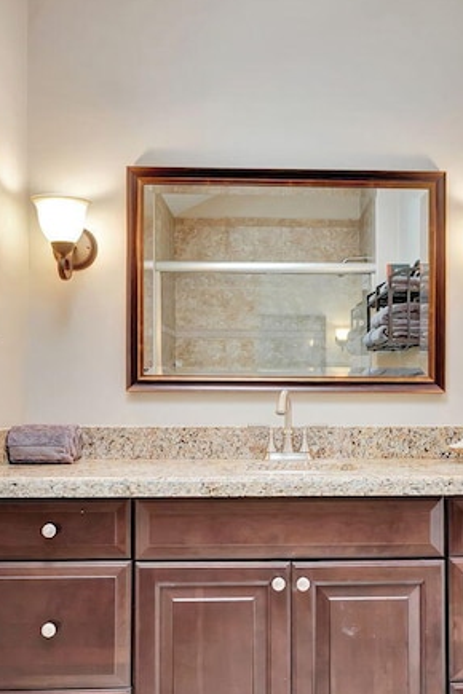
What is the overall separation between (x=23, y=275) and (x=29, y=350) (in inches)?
8.9

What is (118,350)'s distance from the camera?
2.60 metres

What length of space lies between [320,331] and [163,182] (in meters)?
0.66

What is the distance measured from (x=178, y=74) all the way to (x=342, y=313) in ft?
2.93

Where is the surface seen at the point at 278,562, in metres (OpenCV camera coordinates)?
(0.11, 0.51, 1.96)

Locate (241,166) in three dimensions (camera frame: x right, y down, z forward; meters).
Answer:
(0.04, -0.55, 2.60)

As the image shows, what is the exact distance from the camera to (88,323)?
103 inches

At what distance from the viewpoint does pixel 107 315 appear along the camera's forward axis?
8.55 ft

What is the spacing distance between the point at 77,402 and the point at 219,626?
3.00 feet

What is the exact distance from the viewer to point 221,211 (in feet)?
8.49

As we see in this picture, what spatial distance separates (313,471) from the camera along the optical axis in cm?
211

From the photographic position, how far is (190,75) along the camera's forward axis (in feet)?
8.62

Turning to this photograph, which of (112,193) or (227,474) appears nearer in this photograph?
(227,474)

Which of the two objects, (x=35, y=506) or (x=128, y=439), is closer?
(x=35, y=506)

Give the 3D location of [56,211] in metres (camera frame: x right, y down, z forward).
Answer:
(-0.51, -0.40, 2.52)

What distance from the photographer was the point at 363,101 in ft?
8.56

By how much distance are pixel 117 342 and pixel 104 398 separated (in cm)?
17

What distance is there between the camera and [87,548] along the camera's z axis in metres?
1.98

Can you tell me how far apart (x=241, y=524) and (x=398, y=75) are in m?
1.50

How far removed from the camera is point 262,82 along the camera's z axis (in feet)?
8.59
